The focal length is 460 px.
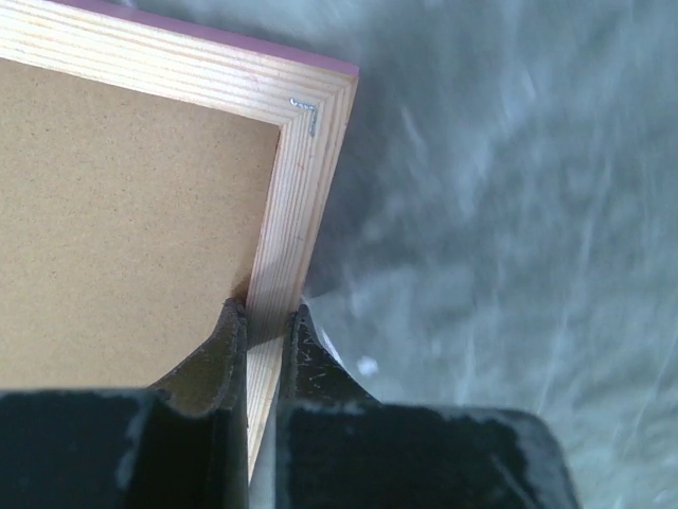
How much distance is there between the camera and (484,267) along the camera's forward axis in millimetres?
149

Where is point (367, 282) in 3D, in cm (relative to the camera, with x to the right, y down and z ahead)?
(0.9, 0.9, 15.4)

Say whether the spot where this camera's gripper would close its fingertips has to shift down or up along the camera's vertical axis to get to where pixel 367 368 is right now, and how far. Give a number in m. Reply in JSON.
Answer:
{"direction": "down", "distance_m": 0.024}

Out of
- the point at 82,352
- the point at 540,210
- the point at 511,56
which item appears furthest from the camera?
the point at 82,352

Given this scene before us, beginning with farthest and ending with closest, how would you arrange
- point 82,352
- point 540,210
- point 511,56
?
point 82,352, point 540,210, point 511,56

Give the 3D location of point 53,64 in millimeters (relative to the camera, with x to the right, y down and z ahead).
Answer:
(-77, -52, 116)

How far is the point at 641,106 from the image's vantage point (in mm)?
123

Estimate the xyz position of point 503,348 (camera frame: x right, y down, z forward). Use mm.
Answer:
(57, 33, 165)

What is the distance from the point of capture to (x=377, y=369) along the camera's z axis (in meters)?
0.172

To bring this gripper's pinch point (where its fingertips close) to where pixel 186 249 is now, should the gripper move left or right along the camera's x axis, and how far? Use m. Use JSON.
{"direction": "left", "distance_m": 0.029}

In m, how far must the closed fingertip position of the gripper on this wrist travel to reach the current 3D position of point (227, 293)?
0.019

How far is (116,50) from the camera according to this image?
113 millimetres

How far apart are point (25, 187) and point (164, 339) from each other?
6.9 cm

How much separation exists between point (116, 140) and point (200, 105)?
0.092 feet

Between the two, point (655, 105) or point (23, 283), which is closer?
point (655, 105)

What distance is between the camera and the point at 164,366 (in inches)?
6.62

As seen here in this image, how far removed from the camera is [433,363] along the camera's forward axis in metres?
0.170

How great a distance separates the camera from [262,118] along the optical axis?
0.124 metres

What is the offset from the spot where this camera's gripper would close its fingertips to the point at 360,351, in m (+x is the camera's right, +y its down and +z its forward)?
(0.028, 0.017, 0.021)

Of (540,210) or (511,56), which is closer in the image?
(511,56)

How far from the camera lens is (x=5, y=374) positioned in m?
0.170

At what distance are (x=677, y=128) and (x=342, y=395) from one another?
0.113 meters

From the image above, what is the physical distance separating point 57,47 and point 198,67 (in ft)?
0.125

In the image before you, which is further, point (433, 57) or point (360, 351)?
point (360, 351)

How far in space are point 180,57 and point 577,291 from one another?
13.7 centimetres

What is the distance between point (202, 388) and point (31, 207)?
0.333 ft

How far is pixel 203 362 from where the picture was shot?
9.1 cm
